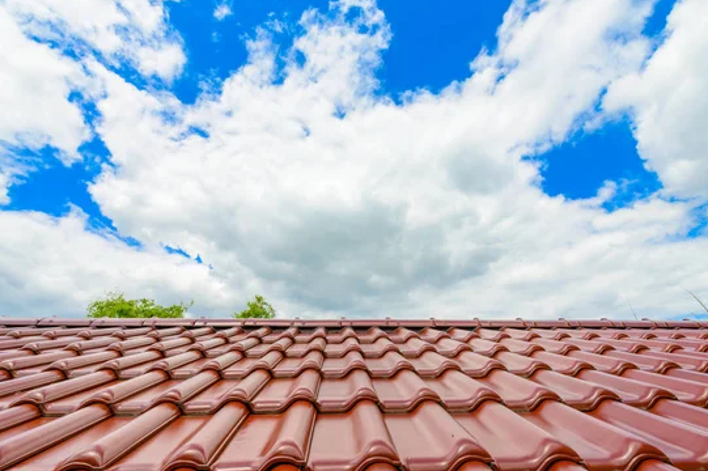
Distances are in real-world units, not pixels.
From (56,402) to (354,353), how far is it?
2.10 meters

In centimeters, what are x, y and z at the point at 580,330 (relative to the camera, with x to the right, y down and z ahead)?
(308, 131, 526)

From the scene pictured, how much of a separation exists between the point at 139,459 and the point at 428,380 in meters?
1.89

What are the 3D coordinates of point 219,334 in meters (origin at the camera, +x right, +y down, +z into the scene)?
(-1.65, 1.22, 4.68)

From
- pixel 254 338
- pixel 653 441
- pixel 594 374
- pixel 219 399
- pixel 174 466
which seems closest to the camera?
pixel 174 466

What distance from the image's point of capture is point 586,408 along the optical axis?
2.24 meters

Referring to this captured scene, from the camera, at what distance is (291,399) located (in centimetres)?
220

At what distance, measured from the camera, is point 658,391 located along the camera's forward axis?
7.66 feet

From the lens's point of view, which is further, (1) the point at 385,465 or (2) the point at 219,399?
(2) the point at 219,399

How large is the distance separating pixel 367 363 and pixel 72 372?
7.63 feet

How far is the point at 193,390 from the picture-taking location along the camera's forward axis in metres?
2.40

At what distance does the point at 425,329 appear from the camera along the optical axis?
16.3ft

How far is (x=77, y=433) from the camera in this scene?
1.92 meters

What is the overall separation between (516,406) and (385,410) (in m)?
0.77

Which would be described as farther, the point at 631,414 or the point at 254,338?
the point at 254,338

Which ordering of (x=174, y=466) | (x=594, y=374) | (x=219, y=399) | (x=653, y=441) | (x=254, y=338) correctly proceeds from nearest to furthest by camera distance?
(x=174, y=466) → (x=653, y=441) → (x=219, y=399) → (x=594, y=374) → (x=254, y=338)

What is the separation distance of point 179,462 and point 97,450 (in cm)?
38

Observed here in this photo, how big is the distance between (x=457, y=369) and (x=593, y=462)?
126cm

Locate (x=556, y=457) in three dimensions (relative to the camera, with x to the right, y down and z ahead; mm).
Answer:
(822, 903, 1569)

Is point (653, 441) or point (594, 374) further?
point (594, 374)

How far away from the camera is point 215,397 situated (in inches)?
94.4

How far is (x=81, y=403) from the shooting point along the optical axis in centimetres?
222

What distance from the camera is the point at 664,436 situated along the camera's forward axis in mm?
1866
